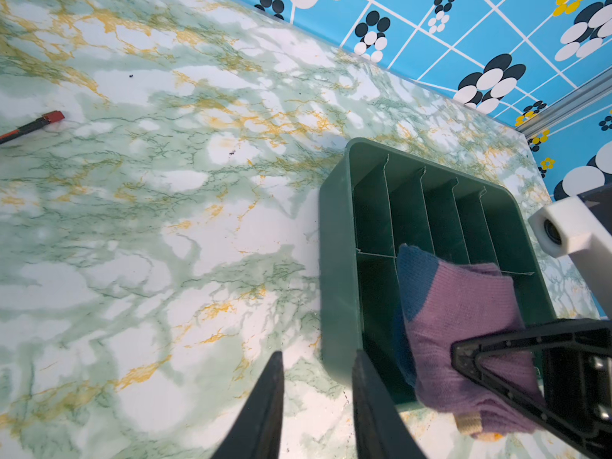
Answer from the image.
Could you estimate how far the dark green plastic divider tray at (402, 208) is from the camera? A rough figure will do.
Around 13 in.
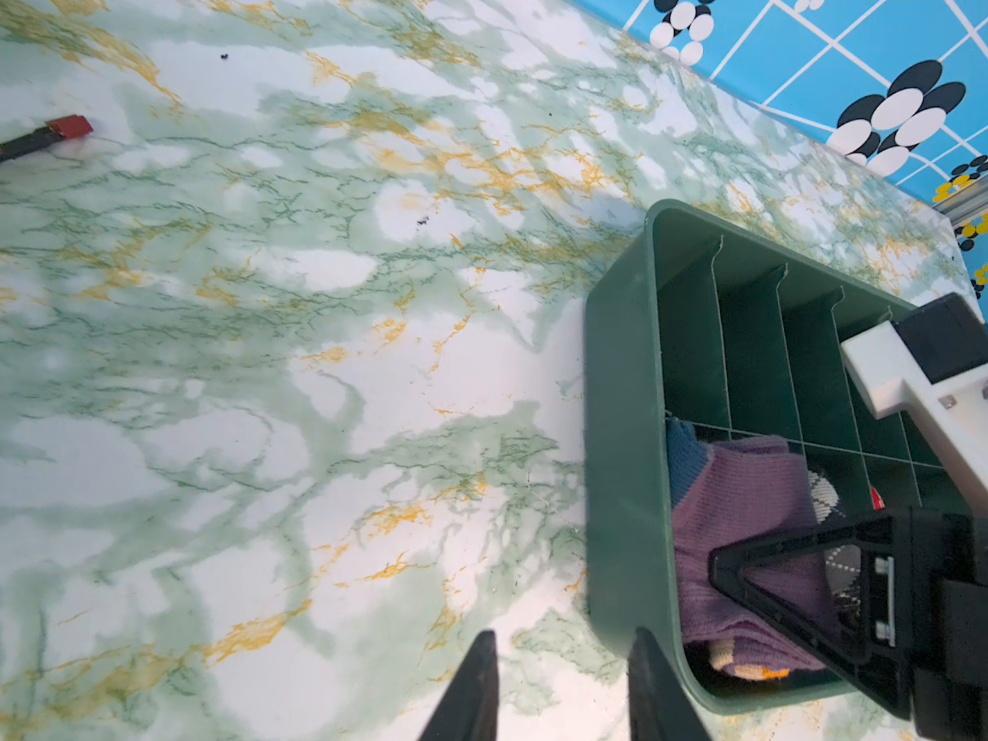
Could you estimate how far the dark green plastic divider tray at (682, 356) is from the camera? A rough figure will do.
Around 12 in.
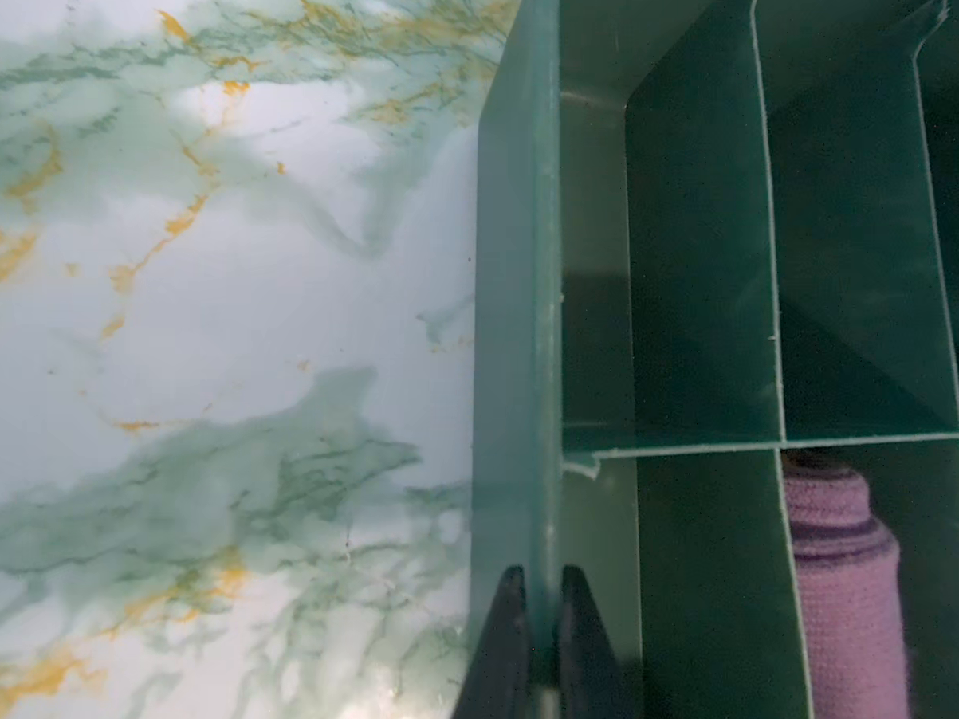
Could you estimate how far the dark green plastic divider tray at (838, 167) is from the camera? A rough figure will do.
Around 7 in.
